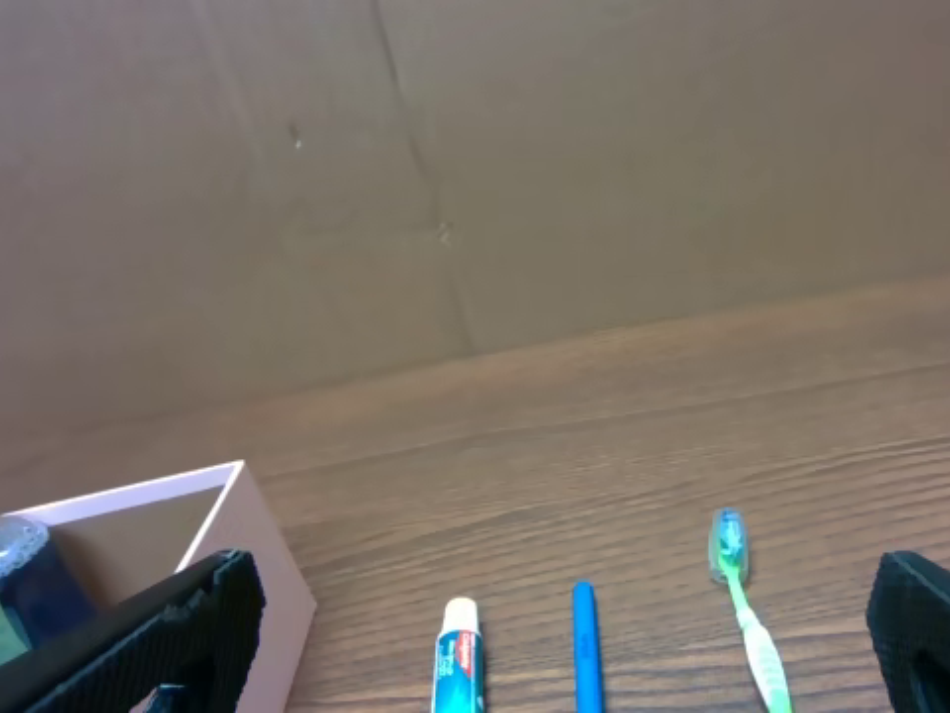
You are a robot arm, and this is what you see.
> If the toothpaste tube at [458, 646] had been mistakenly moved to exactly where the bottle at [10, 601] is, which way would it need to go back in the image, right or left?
right
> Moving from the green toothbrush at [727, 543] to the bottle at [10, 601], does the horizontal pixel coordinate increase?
no
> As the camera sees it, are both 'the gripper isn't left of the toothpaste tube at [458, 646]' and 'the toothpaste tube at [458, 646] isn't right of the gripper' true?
yes
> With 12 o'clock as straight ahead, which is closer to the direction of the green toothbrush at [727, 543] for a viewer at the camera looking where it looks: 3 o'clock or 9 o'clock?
3 o'clock
